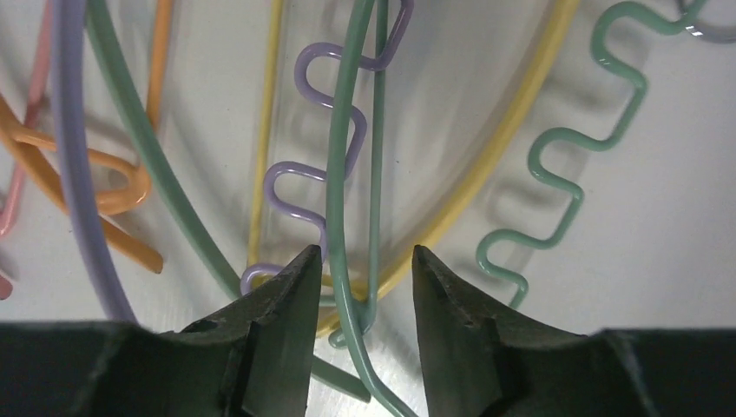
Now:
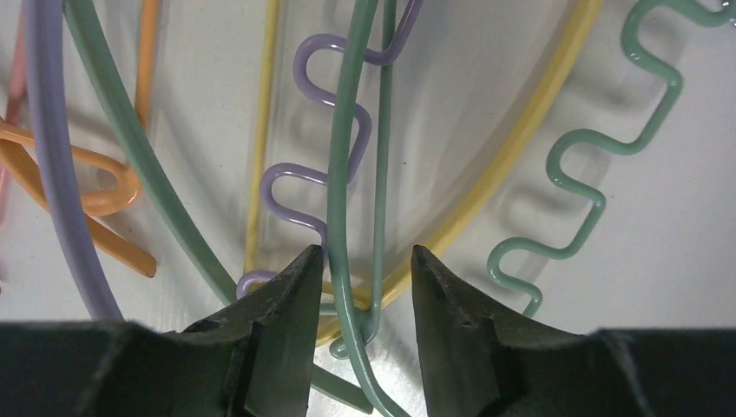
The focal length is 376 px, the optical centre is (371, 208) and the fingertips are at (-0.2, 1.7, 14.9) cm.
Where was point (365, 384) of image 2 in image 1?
[365, 376]
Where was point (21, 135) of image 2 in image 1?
[38, 137]
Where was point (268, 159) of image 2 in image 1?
[270, 158]
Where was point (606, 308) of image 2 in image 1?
[589, 298]
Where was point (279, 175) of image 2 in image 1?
[281, 173]
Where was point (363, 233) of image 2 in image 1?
[359, 228]
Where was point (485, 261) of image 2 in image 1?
[474, 253]
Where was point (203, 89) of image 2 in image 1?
[210, 94]
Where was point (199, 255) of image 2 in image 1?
[205, 251]
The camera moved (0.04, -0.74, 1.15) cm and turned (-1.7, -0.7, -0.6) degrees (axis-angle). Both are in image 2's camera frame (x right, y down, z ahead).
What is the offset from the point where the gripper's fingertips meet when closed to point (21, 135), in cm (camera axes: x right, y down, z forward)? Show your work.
Match in image 1: (38, 137)
Lens distortion: small
Corrected for the turn = (38, 137) rotated by (1.7, 0.7, 0.6) degrees = (45, 123)
Disparity in x = 45 - 21 = 24 px
Pixels from centre = 45 - 371 = -326 px
Depth = (focal length * move right - pixels from centre * move ahead) / disparity = (376 * 0.04 - (-326) * 1.15) / 24 = (15.04 - (-374.9)) / 24 = 389.94 / 24 = 16.2 cm
Right of the camera ~ -15.3 cm
Down from the camera ~ -3.2 cm
From the fingertips = (right, down, depth) - fingertips = (-15.3, -3.2, 16.2) - (-0.2, 1.7, 14.9) = (-15.1, -4.9, 1.3) cm
Between the fingers? no
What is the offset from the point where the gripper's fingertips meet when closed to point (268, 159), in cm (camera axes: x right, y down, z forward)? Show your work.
Match in image 1: (270, 158)
Lens distortion: small
Corrected for the turn = (270, 158) rotated by (1.7, 0.7, 0.6) degrees = (275, 146)
Disparity in y = 146 - 159 = -13 px
Pixels from centre = 146 - 208 = -62 px
Depth = (focal length * move down - pixels from centre * move ahead) / disparity = (376 * (-0.74) - (-62) * 1.15) / (-13) = (-278.24 - (-71.3)) / (-13) = -206.94 / (-13) = 15.9 cm
Right of the camera = (x - centre x) * depth / focal length = (268 - 371) * 15.9 / 376 = -4.4 cm
Down from the camera = (y - centre y) * depth / focal length = (159 - 208) * 15.9 / 376 = -2.1 cm
From the fingertips = (right, down, depth) - fingertips = (-4.4, -2.1, 15.9) - (-0.2, 1.7, 14.9) = (-4.2, -3.8, 1.0) cm
Between the fingers? no
